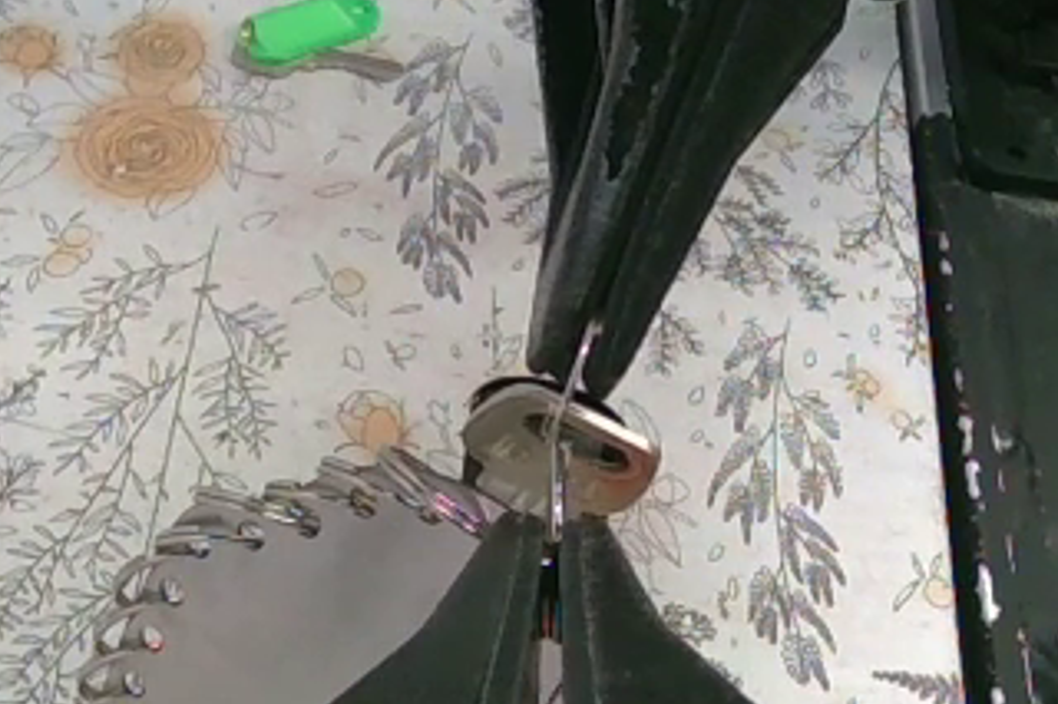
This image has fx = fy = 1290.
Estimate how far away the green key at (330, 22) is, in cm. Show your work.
Actual span ≈ 4.9 cm
Opposite edges: (236, 50), (382, 8)
Span in the image = √((382 − 236)² + (50 − 8)²) = 152 px
Distance from the camera = focal length × actual span ÷ span in the image = 1290 × 4.9 ÷ 152 = 41.6 cm
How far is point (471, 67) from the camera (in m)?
0.411
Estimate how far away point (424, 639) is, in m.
0.105
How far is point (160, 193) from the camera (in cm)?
36.4
